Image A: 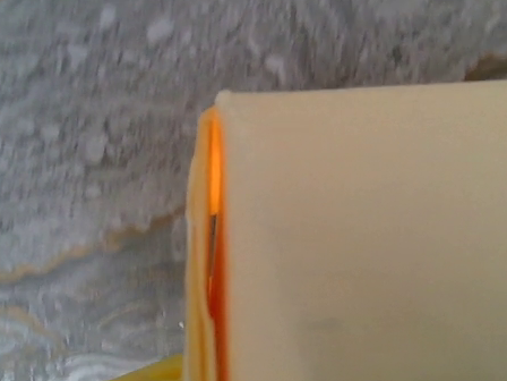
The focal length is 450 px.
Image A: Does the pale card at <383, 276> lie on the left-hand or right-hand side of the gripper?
Right
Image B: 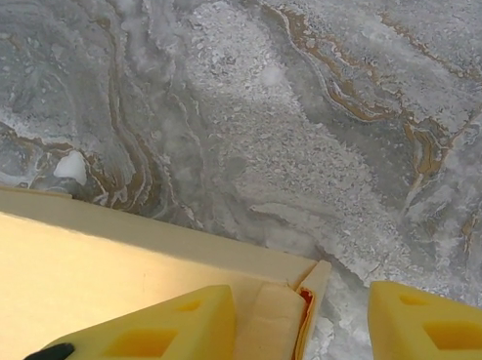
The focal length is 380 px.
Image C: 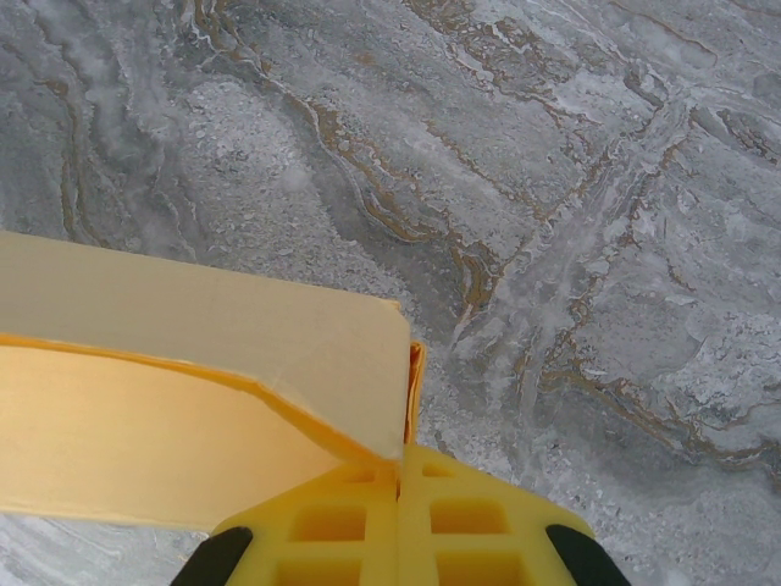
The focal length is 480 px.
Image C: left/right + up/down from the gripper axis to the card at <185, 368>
3.5 cm to the left, 2.8 cm up
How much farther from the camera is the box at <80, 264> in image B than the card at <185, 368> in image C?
2.9 cm
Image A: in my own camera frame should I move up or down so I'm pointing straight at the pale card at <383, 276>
Up
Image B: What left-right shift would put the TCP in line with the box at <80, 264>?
6.2 cm to the left
